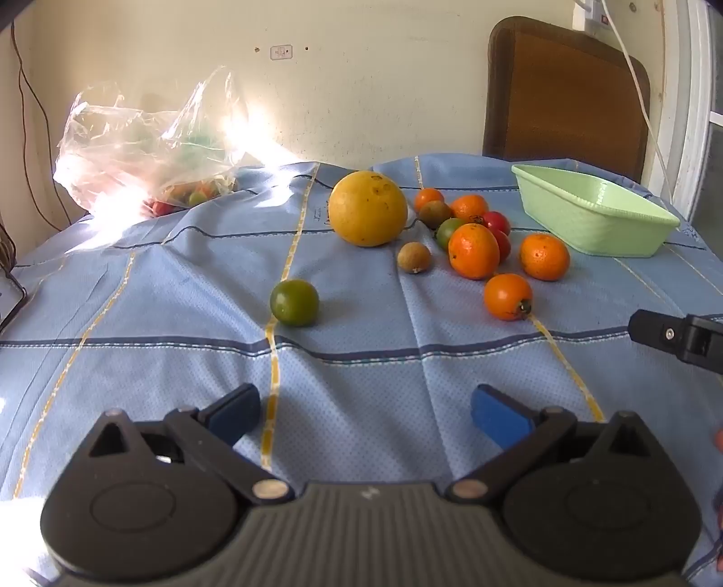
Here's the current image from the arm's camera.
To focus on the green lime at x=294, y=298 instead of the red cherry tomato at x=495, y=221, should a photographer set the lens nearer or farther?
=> nearer
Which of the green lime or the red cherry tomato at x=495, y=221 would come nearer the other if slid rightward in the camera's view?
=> the green lime
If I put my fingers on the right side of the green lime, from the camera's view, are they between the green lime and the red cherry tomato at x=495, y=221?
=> yes
